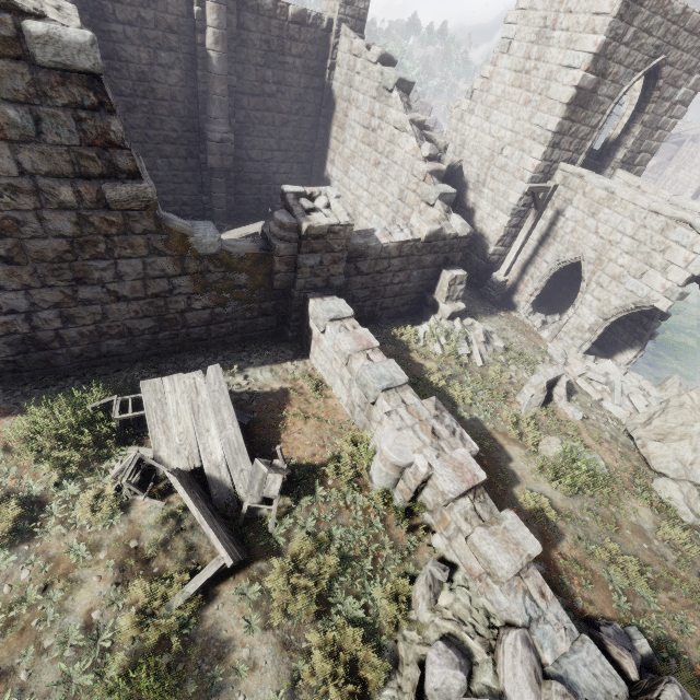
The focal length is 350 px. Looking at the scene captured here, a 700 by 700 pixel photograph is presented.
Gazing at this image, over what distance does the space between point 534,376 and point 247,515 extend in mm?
7579

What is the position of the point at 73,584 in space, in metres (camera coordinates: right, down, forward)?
(-3.74, 3.18, 4.75)

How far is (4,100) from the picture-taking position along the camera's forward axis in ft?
15.2

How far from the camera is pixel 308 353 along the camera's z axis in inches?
368

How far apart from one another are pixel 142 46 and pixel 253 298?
397 inches

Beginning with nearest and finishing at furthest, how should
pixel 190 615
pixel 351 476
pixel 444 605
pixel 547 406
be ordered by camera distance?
pixel 190 615 < pixel 444 605 < pixel 351 476 < pixel 547 406

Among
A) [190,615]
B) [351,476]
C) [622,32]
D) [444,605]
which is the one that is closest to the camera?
[190,615]

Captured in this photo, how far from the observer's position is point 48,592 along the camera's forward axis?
463cm

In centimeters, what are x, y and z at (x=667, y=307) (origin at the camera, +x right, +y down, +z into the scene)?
(934, -124, 1029)

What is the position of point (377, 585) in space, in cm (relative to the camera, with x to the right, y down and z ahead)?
(43, 361, 536)

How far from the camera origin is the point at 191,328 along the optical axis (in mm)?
8367

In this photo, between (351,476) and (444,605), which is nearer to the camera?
(444,605)

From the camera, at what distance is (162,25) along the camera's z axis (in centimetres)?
1136

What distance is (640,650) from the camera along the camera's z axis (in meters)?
5.25

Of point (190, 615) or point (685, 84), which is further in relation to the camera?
point (685, 84)

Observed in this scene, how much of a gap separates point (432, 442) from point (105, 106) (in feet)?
23.9

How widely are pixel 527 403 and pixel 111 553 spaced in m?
9.31

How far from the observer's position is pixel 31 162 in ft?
16.9

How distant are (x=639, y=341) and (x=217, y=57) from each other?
1881cm

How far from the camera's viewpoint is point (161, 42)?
1159cm

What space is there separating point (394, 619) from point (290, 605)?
1502 millimetres

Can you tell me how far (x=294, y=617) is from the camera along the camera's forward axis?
4.91 metres

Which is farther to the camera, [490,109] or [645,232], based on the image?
[490,109]
